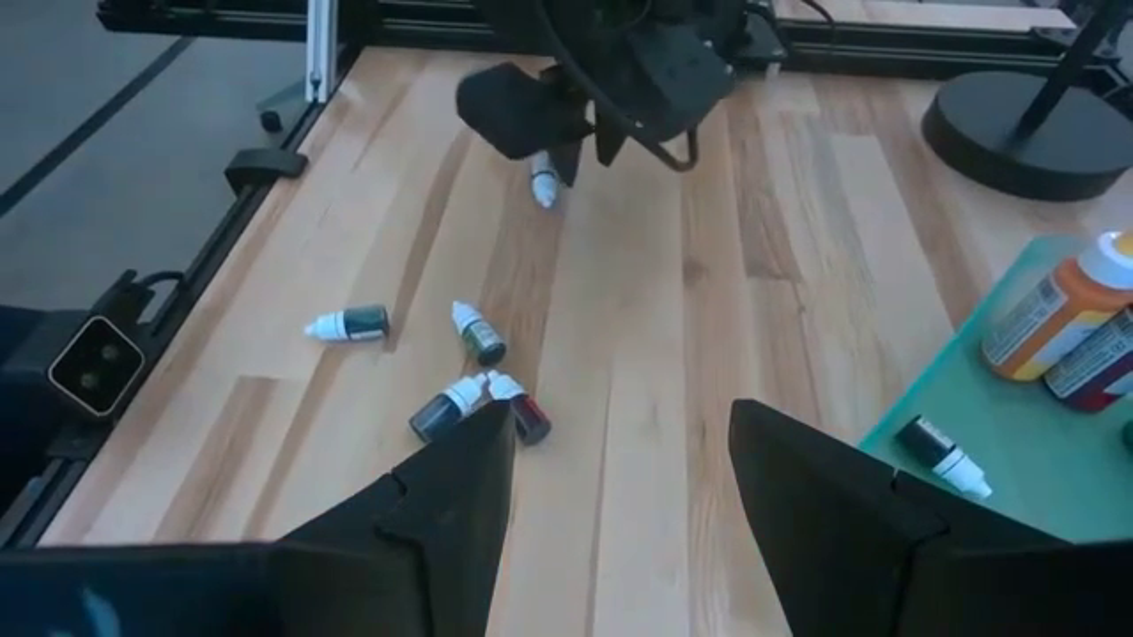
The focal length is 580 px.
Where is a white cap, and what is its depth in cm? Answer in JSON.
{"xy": [1107, 257], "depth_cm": 27.8}
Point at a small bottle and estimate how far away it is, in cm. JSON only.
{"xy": [1084, 292], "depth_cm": 28.9}
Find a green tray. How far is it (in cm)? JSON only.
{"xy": [1048, 450], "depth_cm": 31.6}
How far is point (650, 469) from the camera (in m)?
0.309
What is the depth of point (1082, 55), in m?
0.429
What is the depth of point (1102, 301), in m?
0.286
